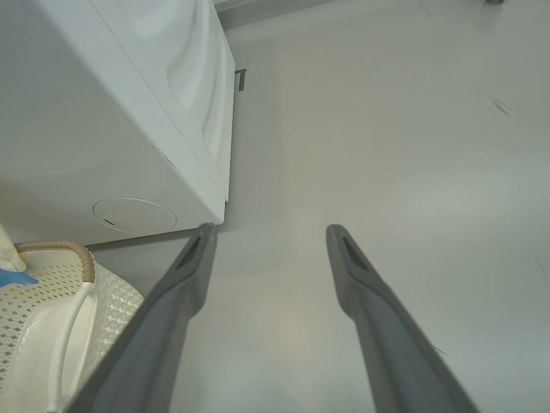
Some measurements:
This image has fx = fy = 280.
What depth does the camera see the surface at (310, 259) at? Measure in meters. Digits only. 0.403
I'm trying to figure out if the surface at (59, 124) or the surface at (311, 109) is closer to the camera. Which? surface at (59, 124)
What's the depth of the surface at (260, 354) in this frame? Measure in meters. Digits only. 0.342
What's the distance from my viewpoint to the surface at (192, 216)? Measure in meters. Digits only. 0.398
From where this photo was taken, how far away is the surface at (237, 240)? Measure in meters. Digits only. 0.448
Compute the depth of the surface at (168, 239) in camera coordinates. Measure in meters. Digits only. 0.470
